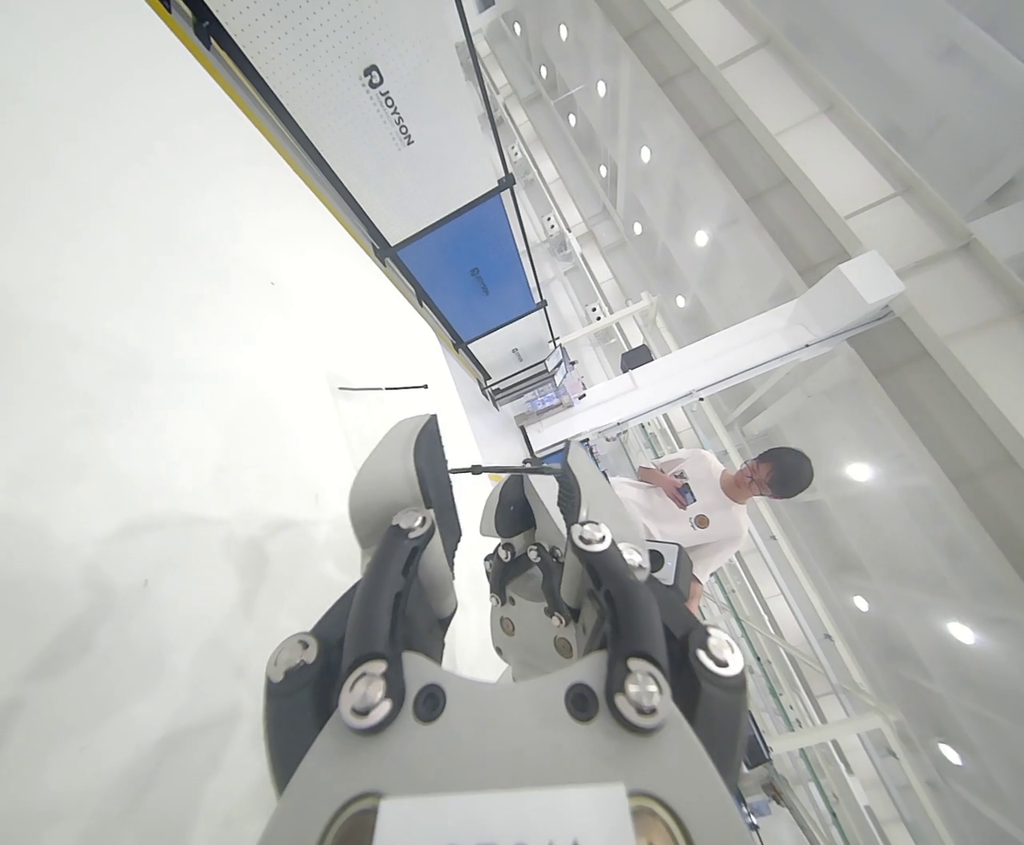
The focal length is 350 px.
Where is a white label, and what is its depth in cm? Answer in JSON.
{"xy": [560, 814], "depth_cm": 4.7}
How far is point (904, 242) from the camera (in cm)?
257.1
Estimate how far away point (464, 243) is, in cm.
211.5
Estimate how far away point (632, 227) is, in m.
4.742
